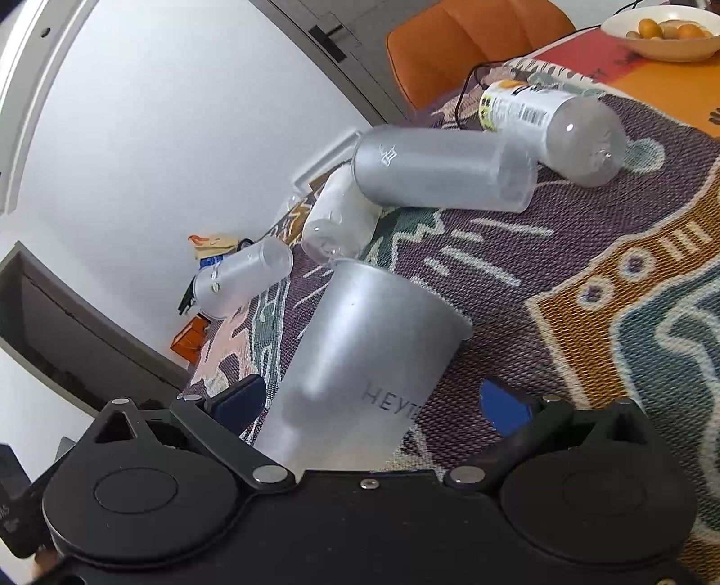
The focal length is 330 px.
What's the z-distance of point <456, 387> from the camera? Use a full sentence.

Point <456, 387> appears at a camera distance of 178 mm.

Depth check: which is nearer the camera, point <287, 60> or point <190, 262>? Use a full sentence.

Between point <287, 60> and point <190, 262>, the one more in the foreground is point <287, 60>.

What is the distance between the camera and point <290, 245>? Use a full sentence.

The distance between the lens and point <290, 245> is 486 mm.

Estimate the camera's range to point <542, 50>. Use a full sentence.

From the lens, point <542, 50> is about 399 mm away.

